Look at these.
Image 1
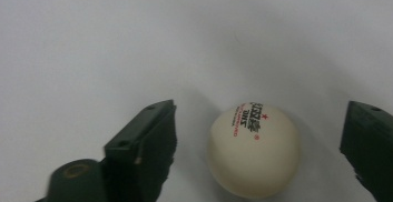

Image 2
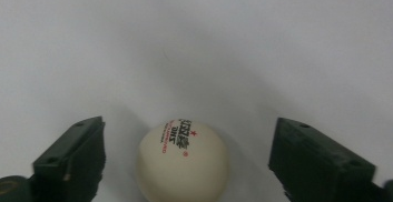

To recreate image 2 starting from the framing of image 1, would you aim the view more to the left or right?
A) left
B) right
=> B
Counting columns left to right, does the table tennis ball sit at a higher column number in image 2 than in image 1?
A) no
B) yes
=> A
